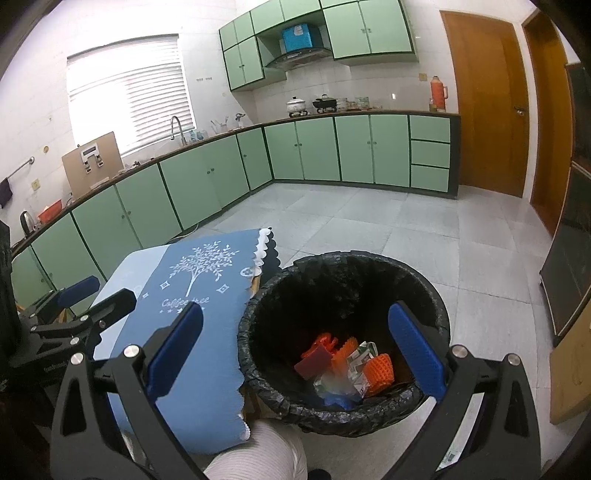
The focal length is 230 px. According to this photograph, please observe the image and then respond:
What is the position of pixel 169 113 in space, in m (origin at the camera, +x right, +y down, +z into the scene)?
(-1.385, -1.393, 1.885)

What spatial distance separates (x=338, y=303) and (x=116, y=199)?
5.701 feet

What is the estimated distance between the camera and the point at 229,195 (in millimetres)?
2219

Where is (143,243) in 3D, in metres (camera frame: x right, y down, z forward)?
(-1.265, 0.020, 1.560)

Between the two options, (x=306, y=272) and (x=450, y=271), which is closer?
(x=306, y=272)

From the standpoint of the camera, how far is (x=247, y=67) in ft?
6.822

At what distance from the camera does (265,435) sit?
236mm

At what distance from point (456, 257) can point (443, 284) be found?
0.253 meters

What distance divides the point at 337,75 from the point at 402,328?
108.21 inches

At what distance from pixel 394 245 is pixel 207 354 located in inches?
48.04

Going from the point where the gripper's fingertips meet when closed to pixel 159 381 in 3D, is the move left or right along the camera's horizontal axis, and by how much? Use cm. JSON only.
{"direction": "left", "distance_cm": 5.3}

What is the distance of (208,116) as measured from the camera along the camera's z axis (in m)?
2.279

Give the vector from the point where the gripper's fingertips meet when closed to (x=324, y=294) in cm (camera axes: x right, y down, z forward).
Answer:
(5.6, 7.3, 32.6)

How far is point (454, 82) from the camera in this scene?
137.5 centimetres

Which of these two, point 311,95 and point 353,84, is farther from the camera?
point 311,95

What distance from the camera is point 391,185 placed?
6.349 feet

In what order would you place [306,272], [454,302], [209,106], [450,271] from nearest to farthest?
[306,272] → [454,302] → [450,271] → [209,106]

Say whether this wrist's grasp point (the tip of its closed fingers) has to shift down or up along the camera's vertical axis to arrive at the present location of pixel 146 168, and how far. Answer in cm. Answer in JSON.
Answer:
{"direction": "up", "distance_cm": 62.1}

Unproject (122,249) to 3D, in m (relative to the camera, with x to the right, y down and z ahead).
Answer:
(-1.381, 0.063, 1.403)

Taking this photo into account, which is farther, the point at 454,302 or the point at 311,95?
the point at 311,95

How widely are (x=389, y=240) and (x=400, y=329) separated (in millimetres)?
1335

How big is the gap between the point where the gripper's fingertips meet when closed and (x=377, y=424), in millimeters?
198

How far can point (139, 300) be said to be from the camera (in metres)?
0.455

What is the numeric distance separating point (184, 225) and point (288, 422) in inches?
77.80

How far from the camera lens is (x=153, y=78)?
1.570 meters

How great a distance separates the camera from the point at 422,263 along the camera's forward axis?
1096mm

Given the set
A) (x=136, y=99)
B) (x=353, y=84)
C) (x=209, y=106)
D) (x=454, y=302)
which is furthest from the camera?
(x=209, y=106)
